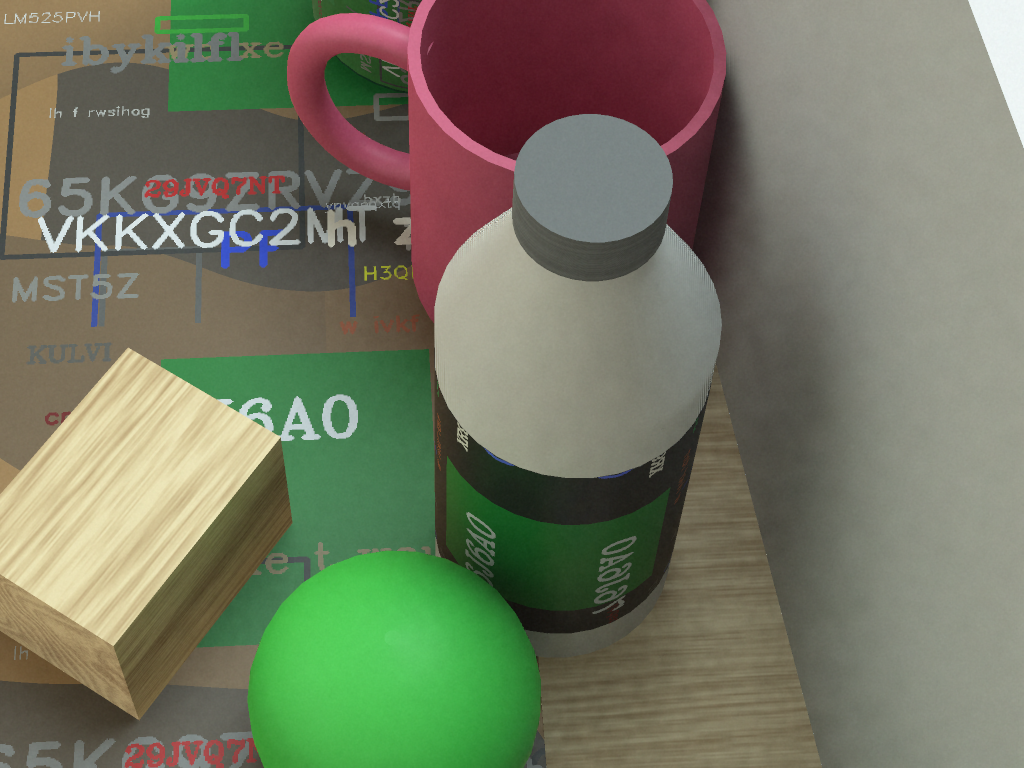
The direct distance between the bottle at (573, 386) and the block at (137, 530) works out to 124 millimetres.
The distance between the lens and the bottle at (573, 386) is 399 millimetres.
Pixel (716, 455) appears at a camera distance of 532 millimetres.
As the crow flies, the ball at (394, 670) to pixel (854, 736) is 108 millimetres.
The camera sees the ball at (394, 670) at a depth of 428 millimetres.
